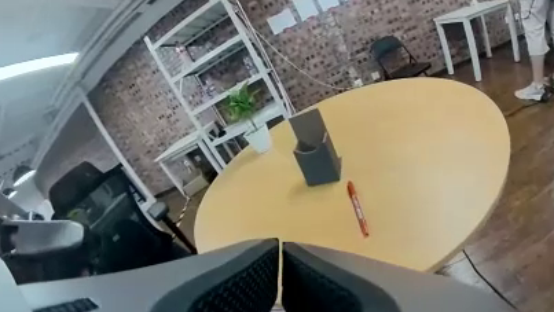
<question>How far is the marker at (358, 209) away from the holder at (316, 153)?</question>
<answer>about 15.2 cm</answer>
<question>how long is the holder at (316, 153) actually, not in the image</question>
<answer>about 17.8 cm</answer>
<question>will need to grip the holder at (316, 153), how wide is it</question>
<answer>about 9.1 cm</answer>
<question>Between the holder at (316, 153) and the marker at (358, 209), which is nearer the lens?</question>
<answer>the marker</answer>
